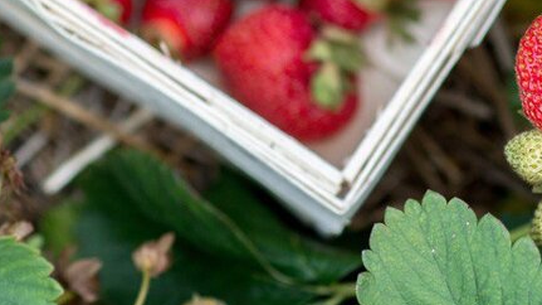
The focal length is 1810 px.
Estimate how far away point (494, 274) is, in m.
0.454
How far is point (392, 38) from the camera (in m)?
0.637
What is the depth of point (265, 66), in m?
0.606
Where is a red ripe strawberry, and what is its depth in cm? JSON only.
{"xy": [291, 71], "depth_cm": 60.7}
